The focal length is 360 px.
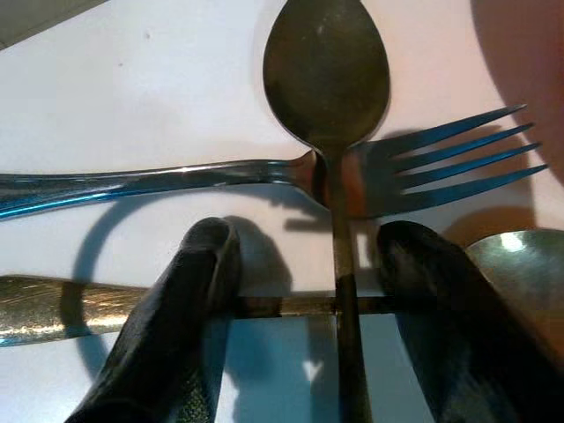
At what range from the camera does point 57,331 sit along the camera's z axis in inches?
3.79

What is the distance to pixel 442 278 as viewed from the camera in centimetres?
7.0

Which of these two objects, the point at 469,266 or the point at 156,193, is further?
the point at 156,193

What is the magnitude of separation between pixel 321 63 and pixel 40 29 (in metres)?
0.092

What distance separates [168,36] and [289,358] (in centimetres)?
10.7

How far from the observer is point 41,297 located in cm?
9.8

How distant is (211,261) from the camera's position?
7.8cm

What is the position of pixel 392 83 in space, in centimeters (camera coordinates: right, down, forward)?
(3.6, -4.0, 11.4)

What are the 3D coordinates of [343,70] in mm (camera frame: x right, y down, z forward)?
(20, -42, 112)

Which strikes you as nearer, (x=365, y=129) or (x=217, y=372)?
(x=217, y=372)

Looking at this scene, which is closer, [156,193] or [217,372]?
[217,372]

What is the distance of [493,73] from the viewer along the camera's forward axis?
117 mm

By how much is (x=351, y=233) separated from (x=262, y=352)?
0.136 ft

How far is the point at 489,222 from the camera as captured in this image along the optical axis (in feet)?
0.352

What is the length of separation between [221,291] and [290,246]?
29 millimetres

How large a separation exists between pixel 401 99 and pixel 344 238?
0.048 metres

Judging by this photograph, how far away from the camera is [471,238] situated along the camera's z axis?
0.106m

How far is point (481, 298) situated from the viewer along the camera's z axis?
64mm

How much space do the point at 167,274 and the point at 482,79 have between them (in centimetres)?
11.3

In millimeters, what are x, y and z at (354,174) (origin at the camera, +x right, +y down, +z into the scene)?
(22, -10, 107)

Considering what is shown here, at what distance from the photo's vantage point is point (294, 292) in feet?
0.330
